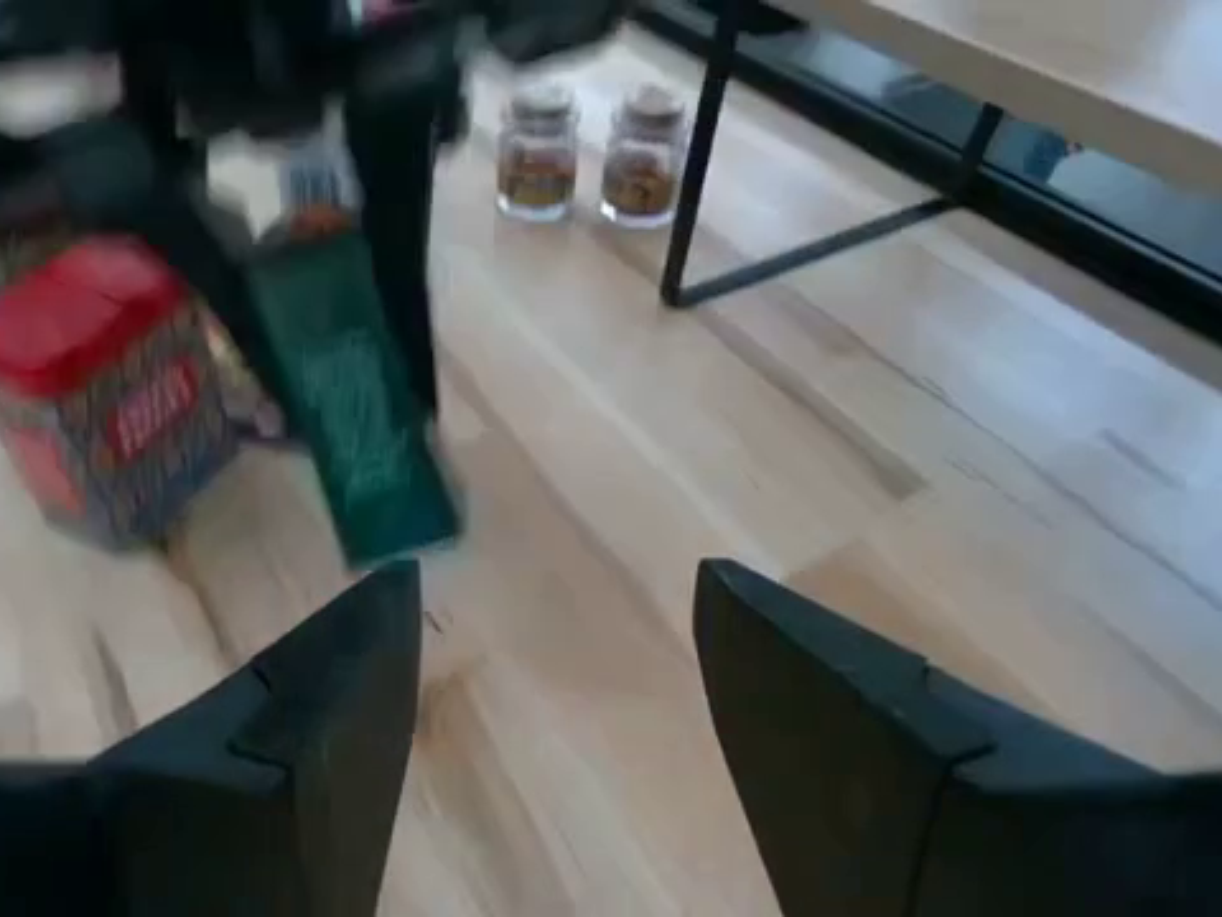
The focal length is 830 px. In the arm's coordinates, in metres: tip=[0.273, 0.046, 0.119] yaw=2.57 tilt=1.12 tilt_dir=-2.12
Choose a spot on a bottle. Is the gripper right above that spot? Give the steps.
Bottle: pixel (540, 115)
Where the gripper would land: (551, 899)
Gap right in the picture ≈ 0.010 m
Gap up in the picture ≈ 0.332 m
Picture right, in the arm's axes = (cos(yaw), sin(yaw)) = (cos(2.57), sin(2.57)) = (-0.841, 0.541)
Picture up, in the arm's axes = (-sin(yaw), cos(yaw)) = (-0.541, -0.841)
Move = gap right · picture right + gap up · picture up = 0.010 · (-0.841, 0.541) + 0.332 · (-0.541, -0.841) = (-0.188, -0.274) m
Target = tip + move = (0.273, 0.046) + (-0.188, -0.274) = (0.085, -0.228) m
Length of the move = √((-0.188)² + (-0.274)²) = 0.332 m
Lined up (within 0.02 m)? 0.332 ≥ 0.02, so no
